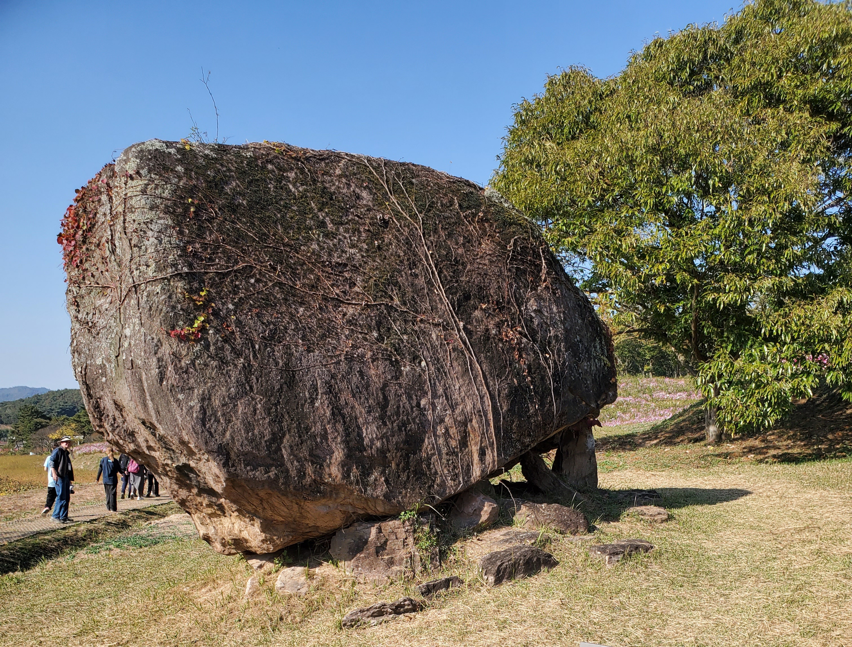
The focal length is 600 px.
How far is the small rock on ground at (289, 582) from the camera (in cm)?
628.5
